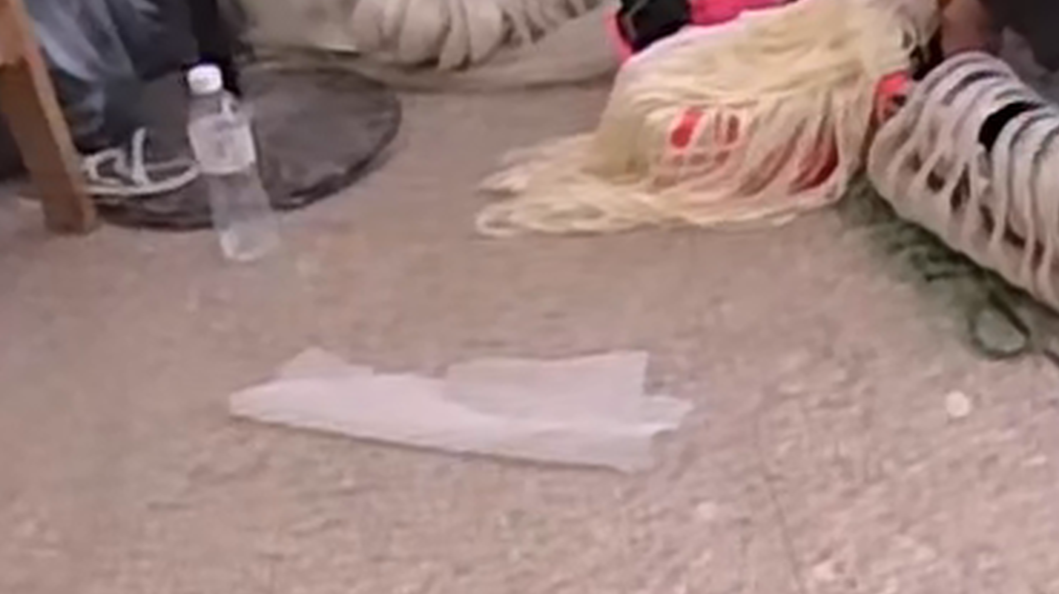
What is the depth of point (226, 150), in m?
1.736
